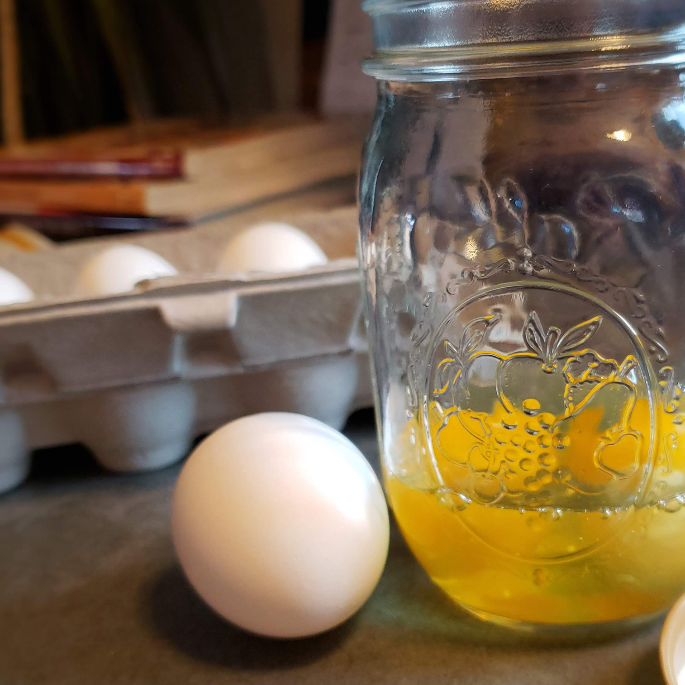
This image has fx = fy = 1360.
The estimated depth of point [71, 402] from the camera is 342 mm.
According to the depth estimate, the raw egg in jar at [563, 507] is 269 mm from the camera.
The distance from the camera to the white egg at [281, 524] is 265 mm.
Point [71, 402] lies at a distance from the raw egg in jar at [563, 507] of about 139 mm.
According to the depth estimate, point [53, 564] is 319 mm from the camera.
